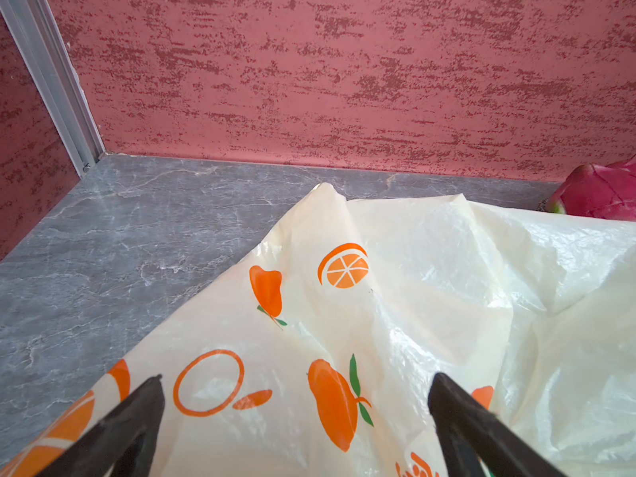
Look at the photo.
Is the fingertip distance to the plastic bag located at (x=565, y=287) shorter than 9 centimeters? no
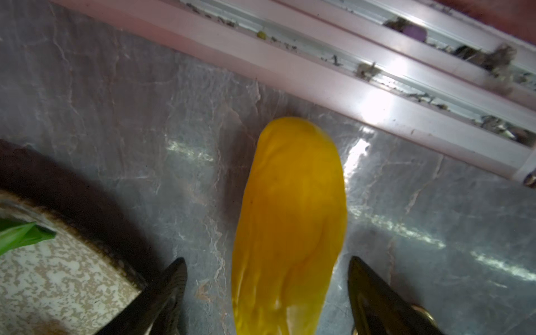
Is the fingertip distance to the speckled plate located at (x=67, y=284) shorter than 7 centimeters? no
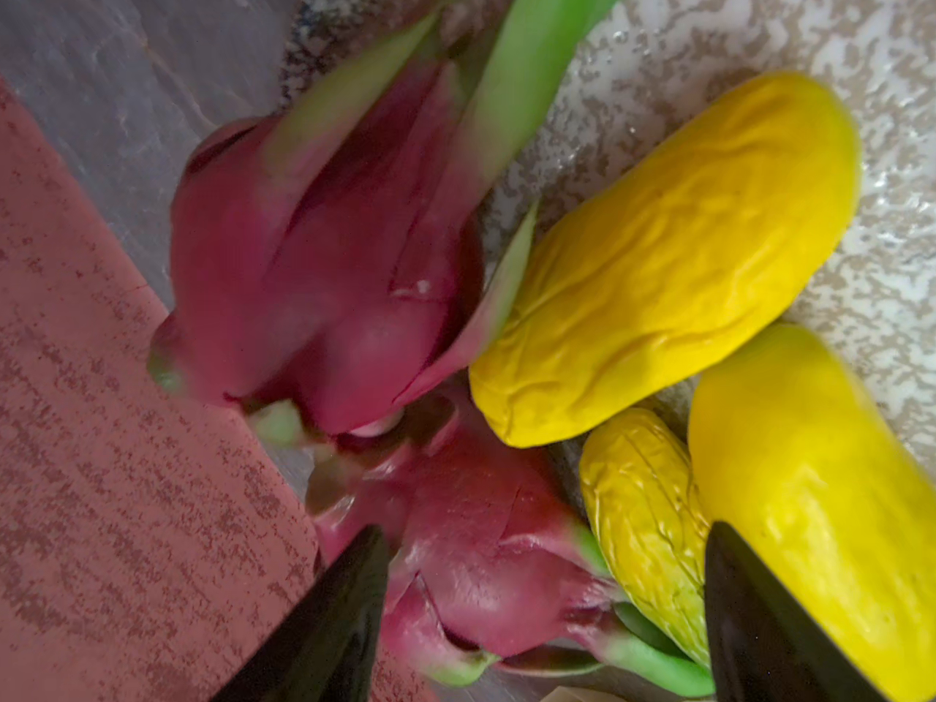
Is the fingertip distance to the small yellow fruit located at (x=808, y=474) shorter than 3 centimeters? no
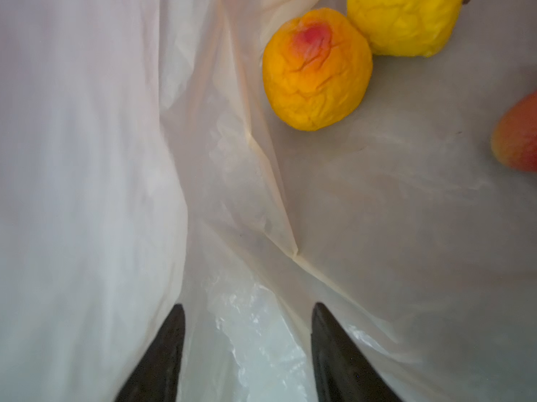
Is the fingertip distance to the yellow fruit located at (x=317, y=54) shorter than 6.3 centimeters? no
